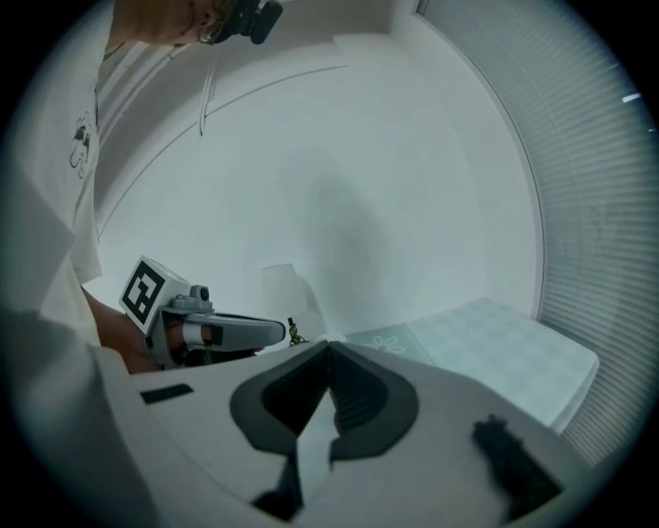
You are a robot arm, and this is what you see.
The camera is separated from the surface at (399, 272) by 25 in.
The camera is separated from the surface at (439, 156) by 22 in.
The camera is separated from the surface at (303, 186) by 24 in.
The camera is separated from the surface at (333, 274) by 25 in.
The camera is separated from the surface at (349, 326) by 26 in.
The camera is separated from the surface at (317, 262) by 25 in.
